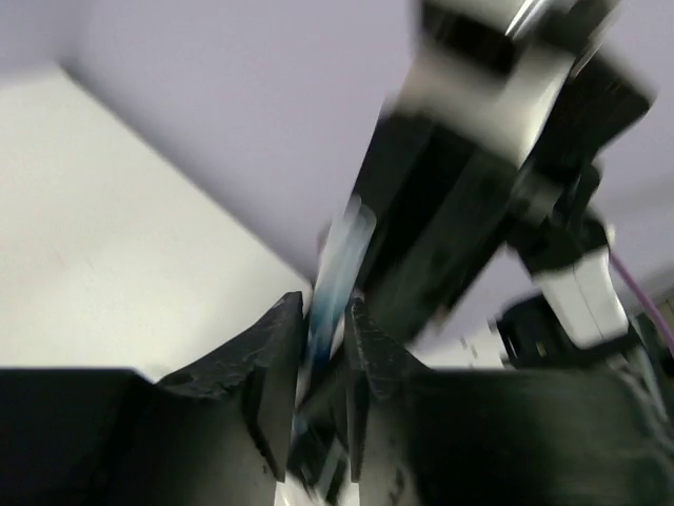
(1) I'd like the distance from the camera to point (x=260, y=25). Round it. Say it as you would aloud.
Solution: Sixty-four centimetres
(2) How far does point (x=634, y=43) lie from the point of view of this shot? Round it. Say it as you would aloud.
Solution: Fifty centimetres
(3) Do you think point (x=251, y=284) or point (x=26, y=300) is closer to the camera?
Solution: Point (x=26, y=300)
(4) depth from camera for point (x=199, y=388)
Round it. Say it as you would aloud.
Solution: Seven centimetres
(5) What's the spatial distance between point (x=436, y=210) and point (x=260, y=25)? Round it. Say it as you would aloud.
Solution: Sixty-one centimetres
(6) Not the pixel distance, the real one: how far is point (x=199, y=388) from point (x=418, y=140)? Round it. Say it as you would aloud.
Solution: Twelve centimetres
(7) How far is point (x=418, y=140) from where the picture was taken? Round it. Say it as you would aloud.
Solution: Fifteen centimetres
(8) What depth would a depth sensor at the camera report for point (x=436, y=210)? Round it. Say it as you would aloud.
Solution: Seventeen centimetres
